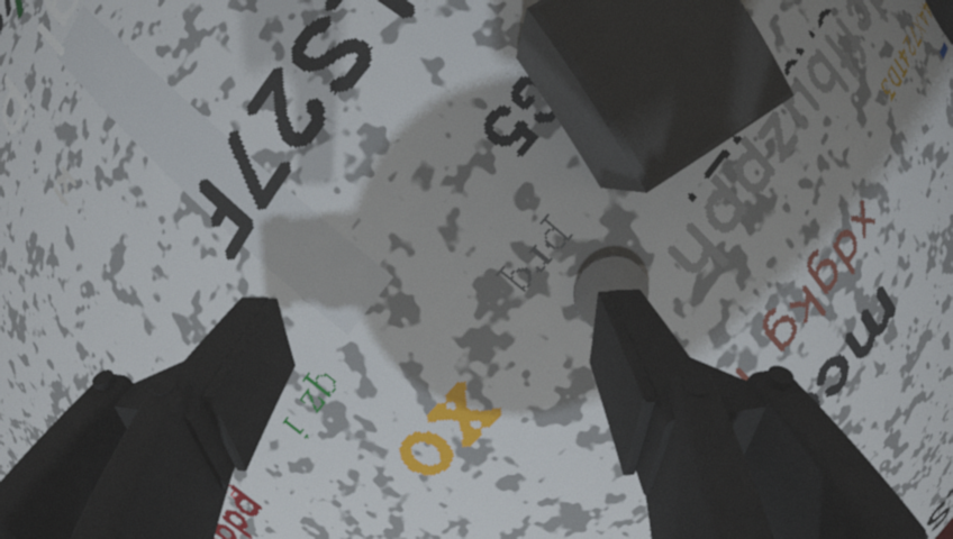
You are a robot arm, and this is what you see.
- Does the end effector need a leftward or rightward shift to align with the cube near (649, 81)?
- Right, I think.
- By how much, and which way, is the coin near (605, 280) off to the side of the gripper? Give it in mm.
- My estimate is 43 mm to the right.
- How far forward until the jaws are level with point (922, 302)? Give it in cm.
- 2.5 cm from the fingertips.
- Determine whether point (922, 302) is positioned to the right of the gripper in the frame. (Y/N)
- Y
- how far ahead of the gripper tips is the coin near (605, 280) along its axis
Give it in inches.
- Around 1.1 in to go.
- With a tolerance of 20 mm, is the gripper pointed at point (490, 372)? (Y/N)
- N
